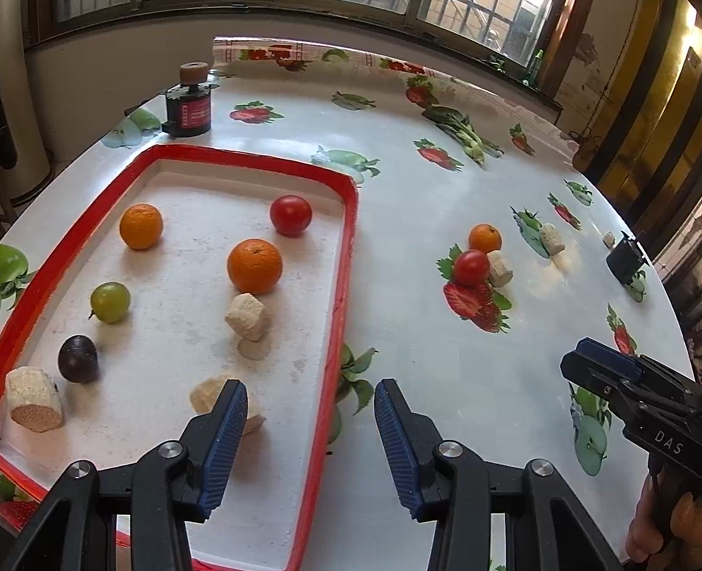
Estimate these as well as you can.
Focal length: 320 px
1. I need to know: is pixel (93,208) nearer the camera than the green grape-like fruit at (109,301) is? True or false?
False
2. How far is the green grape-like fruit at (109,301) located from pixel (496,232)?
12.9 inches
3. quick q: pixel (533,141) farther from cam than pixel (330,414)? True or false?
True
4. Which one's further back, pixel (496,232) or pixel (474,144)?
Pixel (474,144)
5. Compute the norm of the vector from pixel (93,208) to pixel (463,485).
11.2 inches
